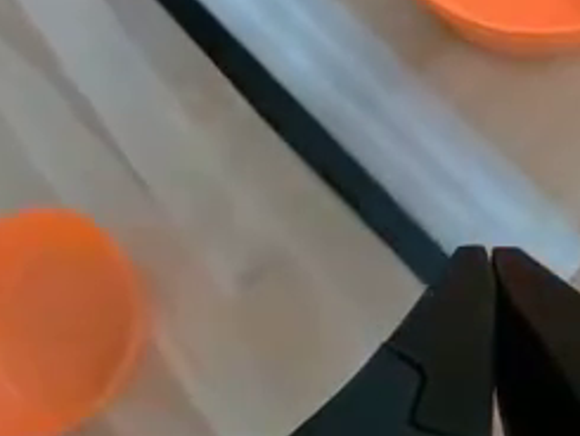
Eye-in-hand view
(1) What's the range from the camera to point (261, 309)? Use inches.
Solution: 17.7
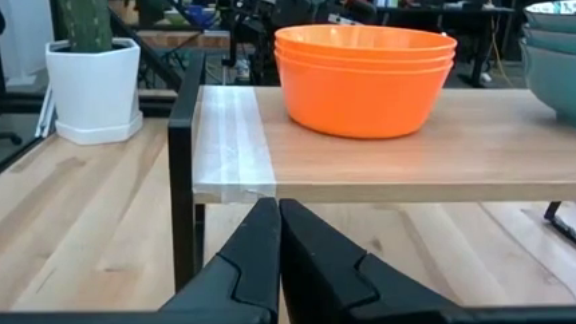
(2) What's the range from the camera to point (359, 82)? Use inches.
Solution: 10.2
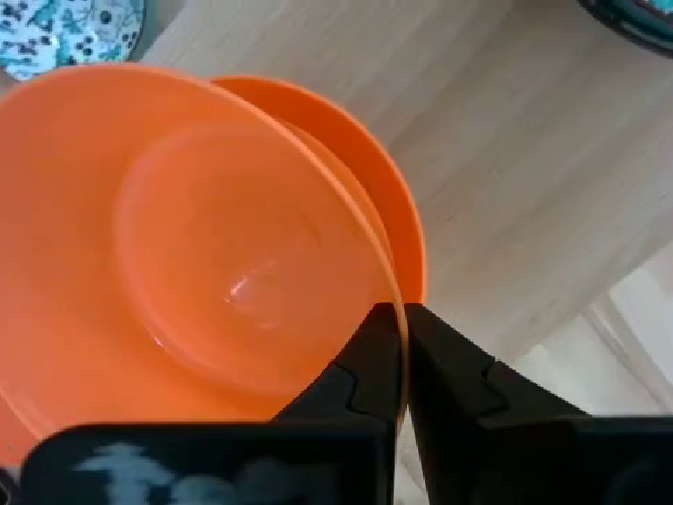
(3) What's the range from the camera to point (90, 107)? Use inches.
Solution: 4.6
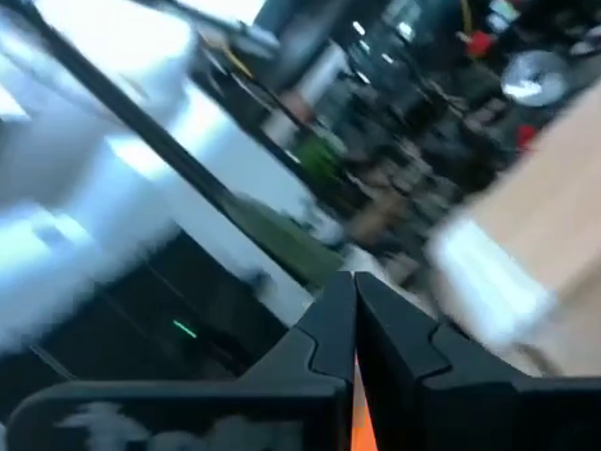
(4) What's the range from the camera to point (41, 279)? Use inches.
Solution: 117.2
